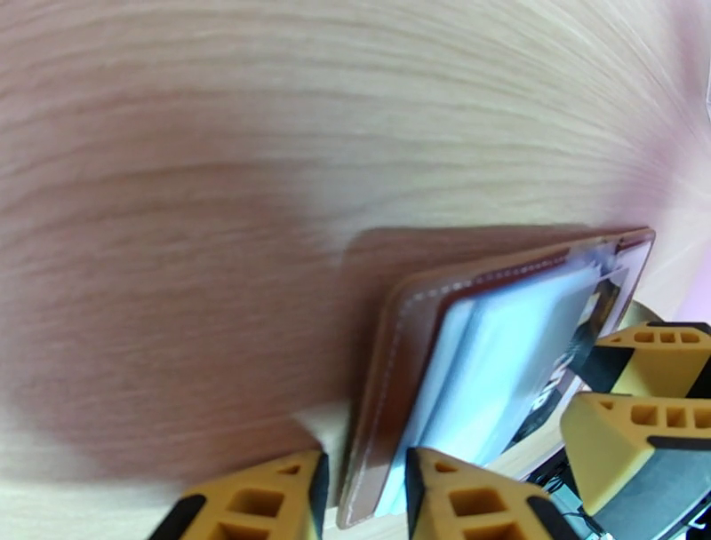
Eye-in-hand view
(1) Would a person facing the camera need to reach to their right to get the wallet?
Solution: No
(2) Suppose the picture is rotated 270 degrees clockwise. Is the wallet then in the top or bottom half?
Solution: Top
